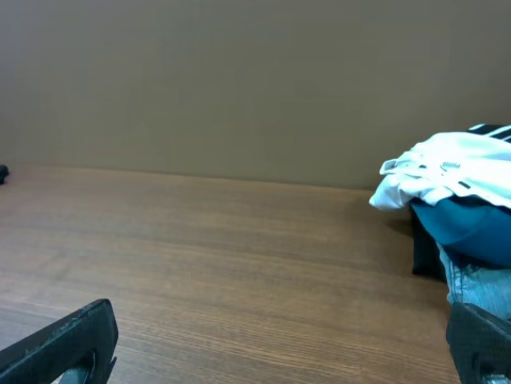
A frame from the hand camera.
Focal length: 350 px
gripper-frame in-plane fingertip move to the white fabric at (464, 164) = 20cm to the right; 7cm down.
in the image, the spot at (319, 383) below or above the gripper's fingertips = Below.
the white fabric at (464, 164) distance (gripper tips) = 37cm.
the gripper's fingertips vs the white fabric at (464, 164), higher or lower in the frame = Lower.
